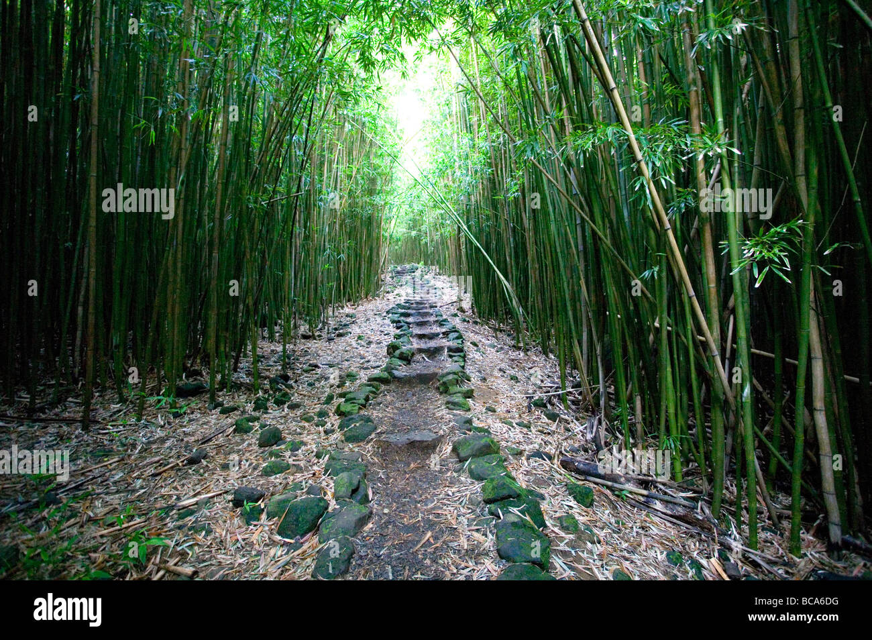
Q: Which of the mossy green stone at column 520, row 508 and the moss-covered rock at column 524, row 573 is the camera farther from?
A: the mossy green stone
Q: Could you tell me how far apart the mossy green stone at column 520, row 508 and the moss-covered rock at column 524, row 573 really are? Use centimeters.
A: about 43.8 centimeters
